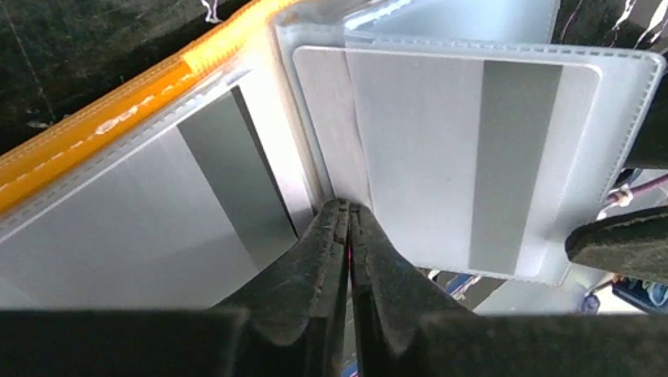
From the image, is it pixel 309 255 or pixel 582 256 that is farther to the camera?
pixel 582 256

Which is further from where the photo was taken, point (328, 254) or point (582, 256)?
point (582, 256)

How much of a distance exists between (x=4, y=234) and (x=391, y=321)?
0.059m

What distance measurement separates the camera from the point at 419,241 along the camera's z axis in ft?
0.501

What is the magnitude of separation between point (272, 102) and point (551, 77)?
0.165ft

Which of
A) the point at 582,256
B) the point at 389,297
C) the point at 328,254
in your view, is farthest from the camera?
the point at 582,256

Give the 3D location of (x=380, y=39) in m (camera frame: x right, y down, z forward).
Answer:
(0.008, -0.026, 0.096)

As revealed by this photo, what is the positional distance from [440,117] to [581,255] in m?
0.053

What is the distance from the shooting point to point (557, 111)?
0.101 m

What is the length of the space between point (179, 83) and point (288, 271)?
36 millimetres

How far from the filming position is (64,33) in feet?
0.265

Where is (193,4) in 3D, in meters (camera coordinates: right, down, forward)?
(-0.023, -0.030, 0.091)

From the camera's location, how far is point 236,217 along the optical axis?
0.118m

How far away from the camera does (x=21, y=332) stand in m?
0.034

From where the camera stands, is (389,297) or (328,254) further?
(328,254)

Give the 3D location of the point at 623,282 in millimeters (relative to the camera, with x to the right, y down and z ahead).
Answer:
(385, 125, 742)

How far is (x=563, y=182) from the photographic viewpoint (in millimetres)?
119

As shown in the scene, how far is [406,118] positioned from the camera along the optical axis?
0.365 feet

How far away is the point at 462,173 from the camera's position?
12.3cm

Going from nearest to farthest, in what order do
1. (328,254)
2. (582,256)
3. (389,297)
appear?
(389,297) < (328,254) < (582,256)

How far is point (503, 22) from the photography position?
0.118m
